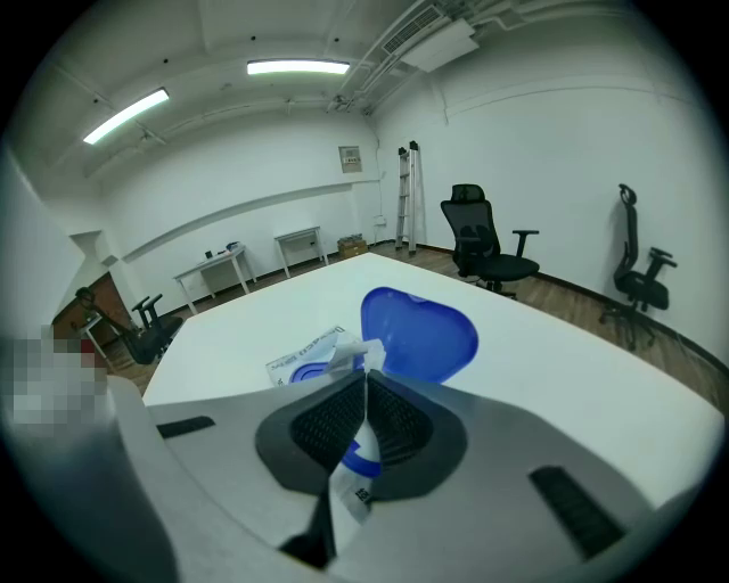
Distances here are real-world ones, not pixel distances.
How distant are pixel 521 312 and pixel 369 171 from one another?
3.848 metres

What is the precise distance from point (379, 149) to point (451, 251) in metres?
2.513

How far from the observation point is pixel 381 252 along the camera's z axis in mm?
3276

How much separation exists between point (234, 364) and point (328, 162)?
11.769 ft

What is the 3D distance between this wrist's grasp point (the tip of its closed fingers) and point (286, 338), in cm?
17.2

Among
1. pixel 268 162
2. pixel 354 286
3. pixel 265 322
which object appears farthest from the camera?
pixel 268 162

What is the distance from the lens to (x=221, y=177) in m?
2.034

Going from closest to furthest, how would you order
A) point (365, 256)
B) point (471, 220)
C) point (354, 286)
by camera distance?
point (354, 286)
point (365, 256)
point (471, 220)

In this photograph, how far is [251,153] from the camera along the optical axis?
2107 millimetres

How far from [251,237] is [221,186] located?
3.373ft

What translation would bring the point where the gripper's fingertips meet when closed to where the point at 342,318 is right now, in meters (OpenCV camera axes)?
(-0.030, -0.006, 0.158)

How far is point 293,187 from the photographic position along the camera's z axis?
266.7 cm

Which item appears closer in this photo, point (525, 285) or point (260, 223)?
point (525, 285)

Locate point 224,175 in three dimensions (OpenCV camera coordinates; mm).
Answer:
(-2317, -1852, 2055)

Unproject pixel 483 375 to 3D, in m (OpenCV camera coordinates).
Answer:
(0.112, 0.083, 0.136)

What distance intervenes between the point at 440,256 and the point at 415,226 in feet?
2.231

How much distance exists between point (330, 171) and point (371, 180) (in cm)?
88.4

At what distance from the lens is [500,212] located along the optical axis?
1.665 meters

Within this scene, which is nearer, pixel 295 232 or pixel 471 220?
pixel 471 220

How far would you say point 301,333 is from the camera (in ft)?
0.804

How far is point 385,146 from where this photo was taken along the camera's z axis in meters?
2.783

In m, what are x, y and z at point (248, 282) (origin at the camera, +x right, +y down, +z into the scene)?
(-2.215, -0.103, 2.899)

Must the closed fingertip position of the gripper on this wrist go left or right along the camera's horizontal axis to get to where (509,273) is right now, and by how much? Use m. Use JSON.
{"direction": "right", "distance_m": 0.921}

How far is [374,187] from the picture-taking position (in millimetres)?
3338

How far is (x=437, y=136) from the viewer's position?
188.6cm

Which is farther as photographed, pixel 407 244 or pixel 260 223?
pixel 407 244

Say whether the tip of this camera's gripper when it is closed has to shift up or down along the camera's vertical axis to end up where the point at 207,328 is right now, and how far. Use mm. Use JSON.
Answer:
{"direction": "down", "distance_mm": 35}
